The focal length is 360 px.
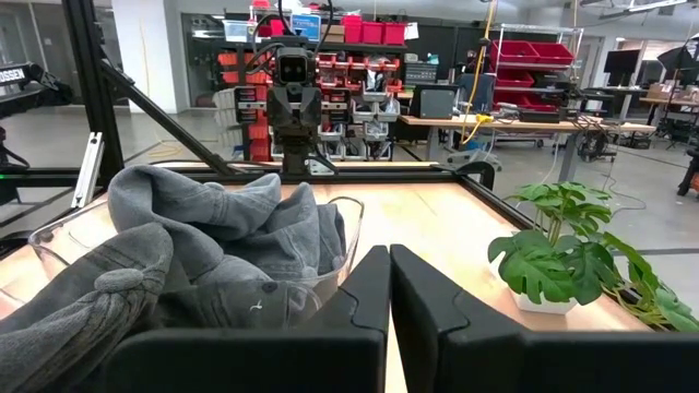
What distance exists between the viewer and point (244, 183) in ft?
2.40

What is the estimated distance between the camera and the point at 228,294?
0.20 m

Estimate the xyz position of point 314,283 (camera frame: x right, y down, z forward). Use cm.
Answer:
(-2.4, 5.6, 23.2)

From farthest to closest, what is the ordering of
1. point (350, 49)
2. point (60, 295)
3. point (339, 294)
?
point (350, 49) → point (60, 295) → point (339, 294)

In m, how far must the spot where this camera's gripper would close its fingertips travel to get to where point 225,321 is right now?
0.13

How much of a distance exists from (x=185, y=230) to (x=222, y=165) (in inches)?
20.85

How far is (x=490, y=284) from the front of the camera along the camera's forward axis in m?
0.42

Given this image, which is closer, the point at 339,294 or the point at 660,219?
the point at 339,294

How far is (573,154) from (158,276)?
321.4 cm

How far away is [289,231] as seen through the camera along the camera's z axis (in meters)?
0.30

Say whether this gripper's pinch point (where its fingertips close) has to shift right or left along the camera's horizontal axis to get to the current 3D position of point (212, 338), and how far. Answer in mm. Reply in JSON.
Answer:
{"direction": "left", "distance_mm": 24}

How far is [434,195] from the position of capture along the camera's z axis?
71.0 cm

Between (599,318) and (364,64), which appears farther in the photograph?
(364,64)

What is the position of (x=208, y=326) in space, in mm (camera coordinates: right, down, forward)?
(-79, 71, 194)

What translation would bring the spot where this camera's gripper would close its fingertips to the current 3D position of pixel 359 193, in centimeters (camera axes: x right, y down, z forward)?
(0.7, -2.8, 59.4)

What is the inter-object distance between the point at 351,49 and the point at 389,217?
1946 millimetres

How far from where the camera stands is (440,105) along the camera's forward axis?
2.42 meters

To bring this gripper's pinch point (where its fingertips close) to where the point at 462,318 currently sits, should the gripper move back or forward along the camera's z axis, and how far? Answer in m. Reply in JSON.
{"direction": "back", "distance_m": 0.047}

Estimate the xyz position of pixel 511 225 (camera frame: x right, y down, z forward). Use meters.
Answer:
(0.268, 0.044, 0.584)

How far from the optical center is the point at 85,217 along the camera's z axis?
54.9cm

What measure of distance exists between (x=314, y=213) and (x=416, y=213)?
1.088 ft

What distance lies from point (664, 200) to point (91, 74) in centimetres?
418.9

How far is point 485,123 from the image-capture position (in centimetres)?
237.8

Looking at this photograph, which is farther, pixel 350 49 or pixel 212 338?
pixel 350 49

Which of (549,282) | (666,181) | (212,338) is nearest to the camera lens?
(212,338)

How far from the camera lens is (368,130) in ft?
7.90

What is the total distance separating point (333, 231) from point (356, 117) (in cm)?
211.9
